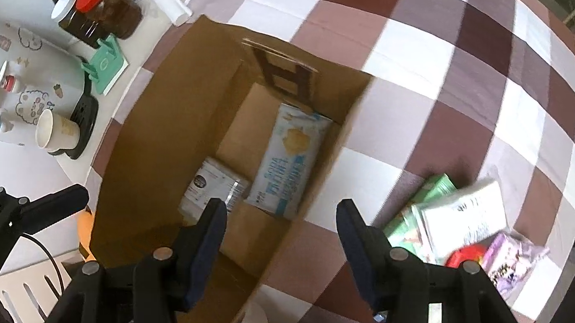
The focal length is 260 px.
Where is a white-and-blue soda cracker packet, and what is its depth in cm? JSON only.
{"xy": [289, 163], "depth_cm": 29.9}
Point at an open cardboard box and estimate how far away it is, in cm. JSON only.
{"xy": [133, 147], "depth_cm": 19.5}
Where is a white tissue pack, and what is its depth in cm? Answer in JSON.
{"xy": [465, 214], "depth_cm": 19.9}
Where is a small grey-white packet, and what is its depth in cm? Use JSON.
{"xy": [213, 185], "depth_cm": 28.7}
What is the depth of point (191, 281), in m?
0.070
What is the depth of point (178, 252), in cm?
7.9
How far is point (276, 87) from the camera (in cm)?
25.7
